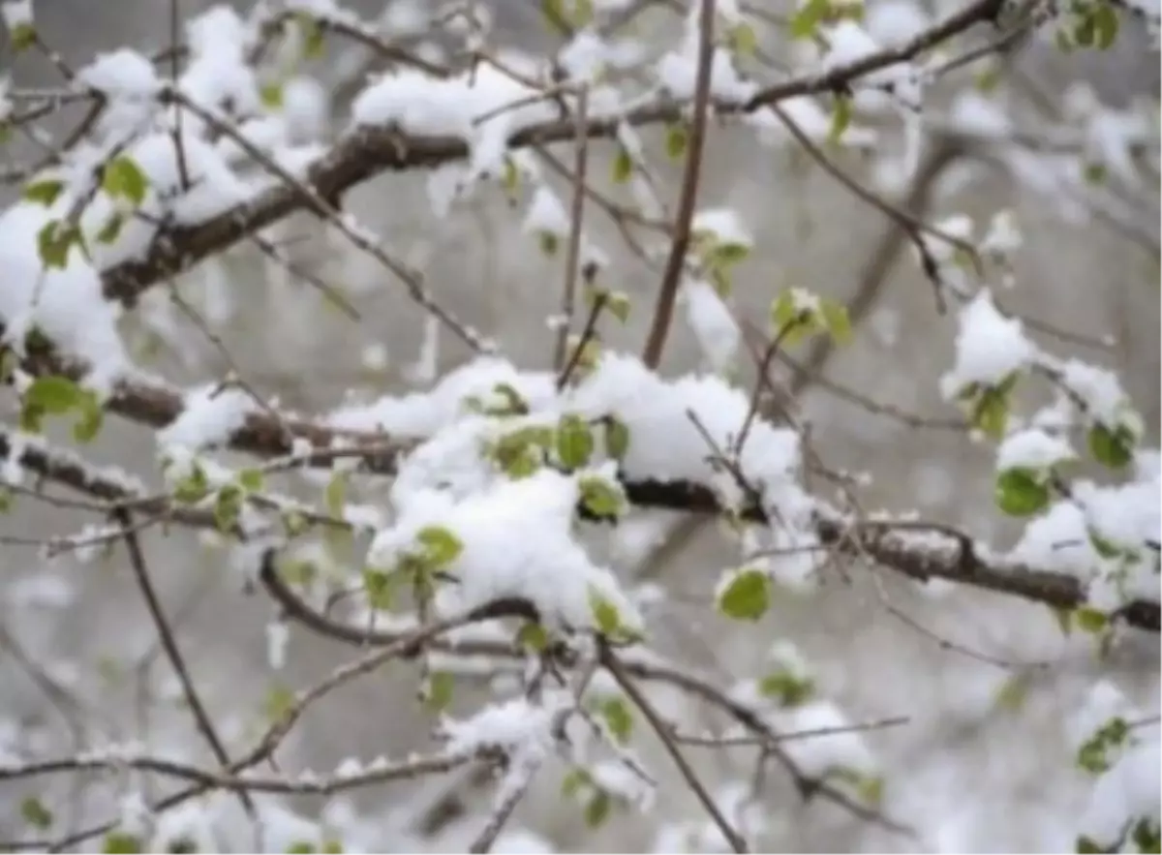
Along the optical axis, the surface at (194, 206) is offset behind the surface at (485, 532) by 8.8 in.
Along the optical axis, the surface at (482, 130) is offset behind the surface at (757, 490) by 5.2 in.
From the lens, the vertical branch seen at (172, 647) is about 32.7 in away.
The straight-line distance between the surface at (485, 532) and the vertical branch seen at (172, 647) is 11.0 in.
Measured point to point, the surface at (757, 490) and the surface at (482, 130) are 8.3 in apart.
